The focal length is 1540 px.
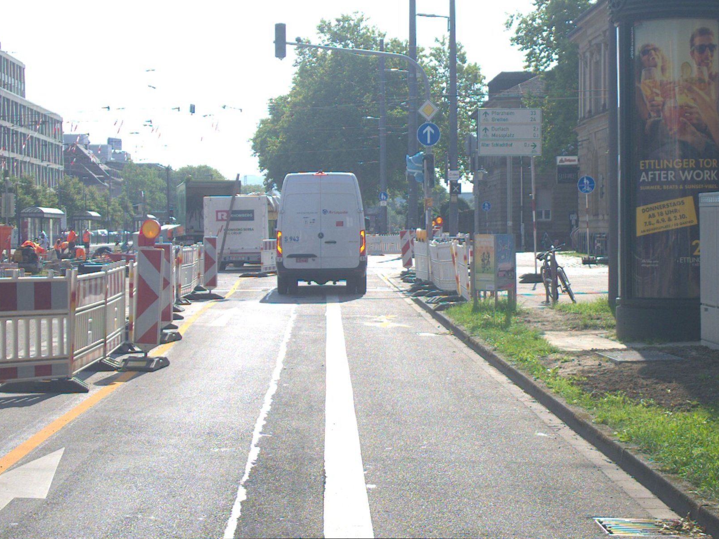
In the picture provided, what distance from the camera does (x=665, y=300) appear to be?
747 inches

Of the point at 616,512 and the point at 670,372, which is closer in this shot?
the point at 616,512

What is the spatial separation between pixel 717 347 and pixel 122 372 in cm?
637

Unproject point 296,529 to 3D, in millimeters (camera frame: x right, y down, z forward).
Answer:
(-324, 1324, 7891)

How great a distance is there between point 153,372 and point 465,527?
28.5 feet

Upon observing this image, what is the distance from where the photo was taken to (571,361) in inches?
625

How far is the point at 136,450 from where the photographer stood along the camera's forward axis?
10.2m

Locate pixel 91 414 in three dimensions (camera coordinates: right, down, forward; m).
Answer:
(-2.13, 1.15, 12.24)

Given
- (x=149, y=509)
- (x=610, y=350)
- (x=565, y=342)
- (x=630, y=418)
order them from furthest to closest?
(x=565, y=342) → (x=610, y=350) → (x=630, y=418) → (x=149, y=509)

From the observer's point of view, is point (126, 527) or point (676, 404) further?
point (676, 404)

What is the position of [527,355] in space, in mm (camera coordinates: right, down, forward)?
(1817, 920, 16681)

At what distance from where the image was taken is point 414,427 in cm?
1183

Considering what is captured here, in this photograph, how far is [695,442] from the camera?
9817 millimetres

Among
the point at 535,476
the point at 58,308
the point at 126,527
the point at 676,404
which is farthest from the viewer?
the point at 58,308

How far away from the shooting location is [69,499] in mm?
8480

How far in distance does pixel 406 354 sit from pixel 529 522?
997cm

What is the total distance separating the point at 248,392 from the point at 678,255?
704 cm

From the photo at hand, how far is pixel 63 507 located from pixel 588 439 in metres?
4.64

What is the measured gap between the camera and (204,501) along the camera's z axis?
860 centimetres

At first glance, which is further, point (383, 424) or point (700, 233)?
point (700, 233)

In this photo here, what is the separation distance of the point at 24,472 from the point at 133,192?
7.52 metres

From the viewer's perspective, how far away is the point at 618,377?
1421 centimetres

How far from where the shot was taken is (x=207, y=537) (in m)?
7.66
